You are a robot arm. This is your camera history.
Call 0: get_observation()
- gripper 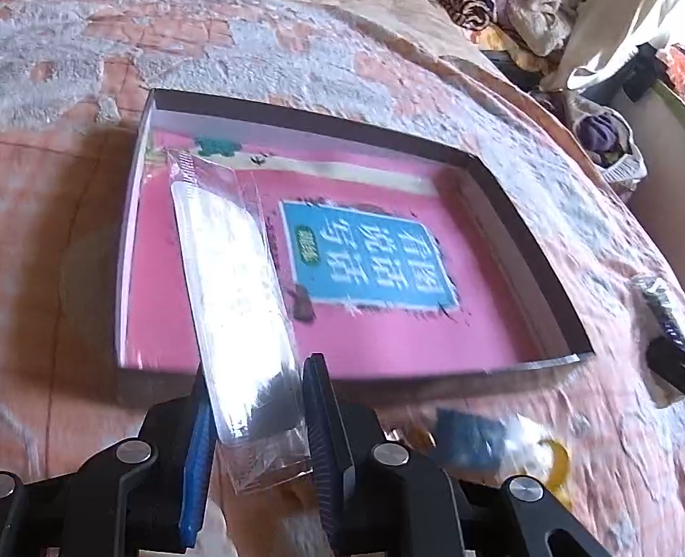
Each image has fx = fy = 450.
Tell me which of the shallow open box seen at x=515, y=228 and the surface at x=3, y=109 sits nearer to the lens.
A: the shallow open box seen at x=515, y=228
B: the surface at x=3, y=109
B
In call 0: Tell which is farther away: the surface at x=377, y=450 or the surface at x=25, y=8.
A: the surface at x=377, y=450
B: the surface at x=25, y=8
B
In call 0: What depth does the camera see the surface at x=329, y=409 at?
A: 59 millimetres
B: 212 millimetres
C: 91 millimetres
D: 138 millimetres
C
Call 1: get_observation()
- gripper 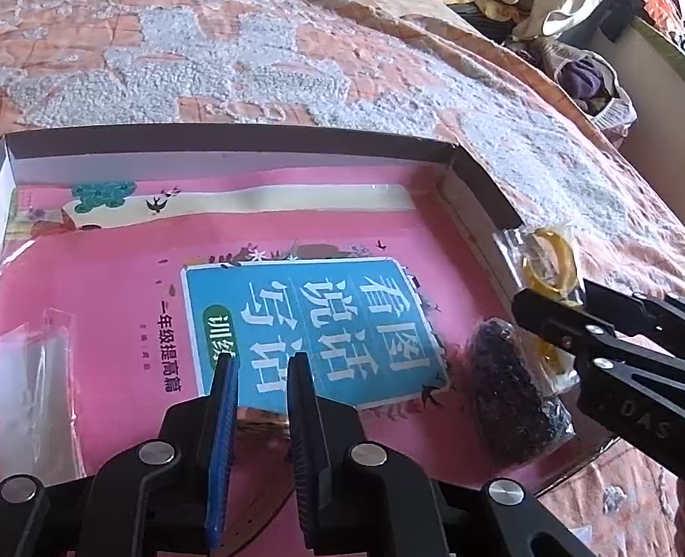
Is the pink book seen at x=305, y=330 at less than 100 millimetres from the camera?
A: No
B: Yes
A
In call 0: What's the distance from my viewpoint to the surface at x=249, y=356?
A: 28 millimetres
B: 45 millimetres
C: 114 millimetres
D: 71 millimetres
C
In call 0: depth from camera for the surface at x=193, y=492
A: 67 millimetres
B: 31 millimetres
A
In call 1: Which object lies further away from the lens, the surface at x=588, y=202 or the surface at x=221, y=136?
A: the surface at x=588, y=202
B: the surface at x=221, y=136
A
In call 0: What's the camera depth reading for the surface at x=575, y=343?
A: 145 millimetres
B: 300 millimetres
B
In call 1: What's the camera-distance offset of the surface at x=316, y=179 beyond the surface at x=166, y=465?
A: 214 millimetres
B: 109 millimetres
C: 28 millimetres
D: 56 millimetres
A
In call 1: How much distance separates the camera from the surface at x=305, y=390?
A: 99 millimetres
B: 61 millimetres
A
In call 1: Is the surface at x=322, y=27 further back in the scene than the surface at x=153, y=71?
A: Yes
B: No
A
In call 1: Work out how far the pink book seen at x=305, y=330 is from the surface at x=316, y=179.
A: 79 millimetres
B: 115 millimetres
B
